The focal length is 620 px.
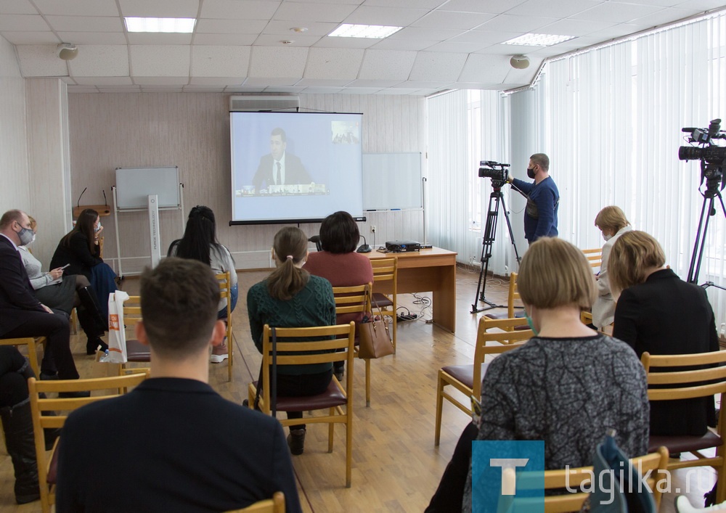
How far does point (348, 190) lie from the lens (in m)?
9.52

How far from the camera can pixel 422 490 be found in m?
2.91

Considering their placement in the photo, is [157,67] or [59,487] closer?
[59,487]

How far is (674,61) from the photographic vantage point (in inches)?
215

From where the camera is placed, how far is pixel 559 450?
1.57m

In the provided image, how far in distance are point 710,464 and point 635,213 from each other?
13.3ft

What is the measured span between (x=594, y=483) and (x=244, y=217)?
325 inches

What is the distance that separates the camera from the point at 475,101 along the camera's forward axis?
9.11 meters

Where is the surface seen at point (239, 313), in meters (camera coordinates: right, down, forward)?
(-1.33, 0.62, 6.64)

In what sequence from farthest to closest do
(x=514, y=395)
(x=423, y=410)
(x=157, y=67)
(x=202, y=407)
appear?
(x=157, y=67) → (x=423, y=410) → (x=514, y=395) → (x=202, y=407)

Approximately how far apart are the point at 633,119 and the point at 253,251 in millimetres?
5832

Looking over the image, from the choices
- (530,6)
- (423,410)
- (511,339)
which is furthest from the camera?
(530,6)

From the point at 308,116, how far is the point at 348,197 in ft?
4.42

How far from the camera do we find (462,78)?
7.61 metres

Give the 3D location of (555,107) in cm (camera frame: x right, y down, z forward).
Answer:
(227, -176, 727)

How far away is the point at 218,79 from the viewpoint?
7.14 metres

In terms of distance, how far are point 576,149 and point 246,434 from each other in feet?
21.3

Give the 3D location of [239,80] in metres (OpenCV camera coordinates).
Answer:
(-1.44, -2.06, 7.21)

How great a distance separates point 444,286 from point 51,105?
4588 mm

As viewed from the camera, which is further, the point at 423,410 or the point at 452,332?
the point at 452,332

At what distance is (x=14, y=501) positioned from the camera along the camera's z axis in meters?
2.82

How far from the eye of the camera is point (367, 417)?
3.83m
